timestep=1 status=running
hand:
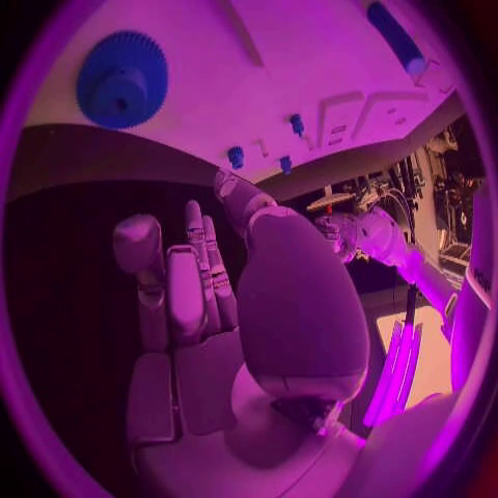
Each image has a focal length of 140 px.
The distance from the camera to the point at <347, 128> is 145 mm.
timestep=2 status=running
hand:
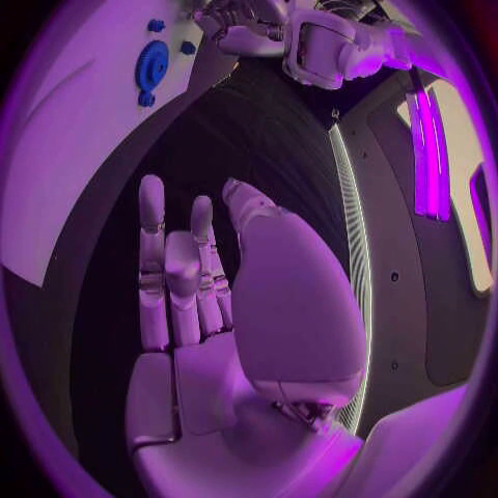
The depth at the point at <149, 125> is 189 mm.
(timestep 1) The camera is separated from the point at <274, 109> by 121 mm.
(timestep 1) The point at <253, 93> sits 97 mm from the camera.
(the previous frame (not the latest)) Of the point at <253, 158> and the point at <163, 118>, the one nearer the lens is the point at <163, 118>.
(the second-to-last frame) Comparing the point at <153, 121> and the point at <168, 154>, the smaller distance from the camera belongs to the point at <153, 121>.
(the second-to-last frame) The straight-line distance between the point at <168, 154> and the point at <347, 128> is 254 mm.
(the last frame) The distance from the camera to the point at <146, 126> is 184 mm.
